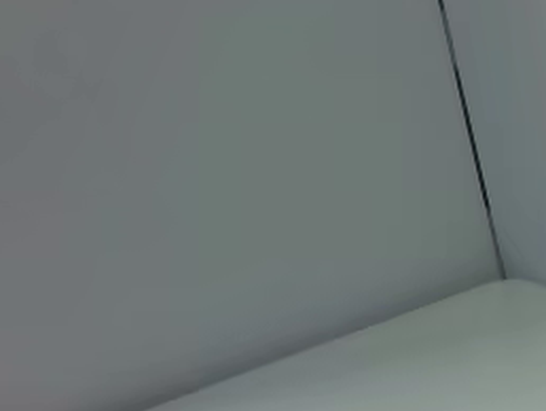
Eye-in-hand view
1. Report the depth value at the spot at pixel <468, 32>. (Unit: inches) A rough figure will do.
36
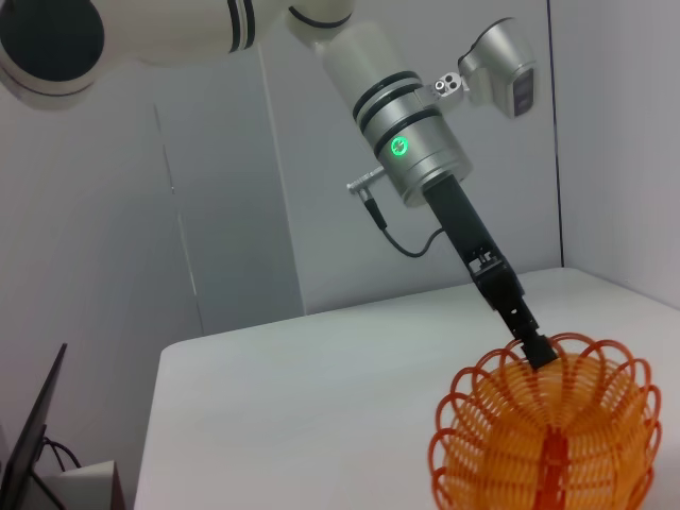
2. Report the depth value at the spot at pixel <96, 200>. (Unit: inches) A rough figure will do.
48
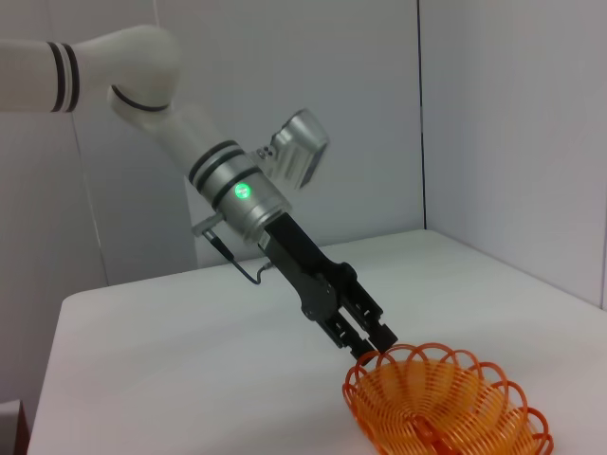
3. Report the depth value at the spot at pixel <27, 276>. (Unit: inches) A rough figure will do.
49
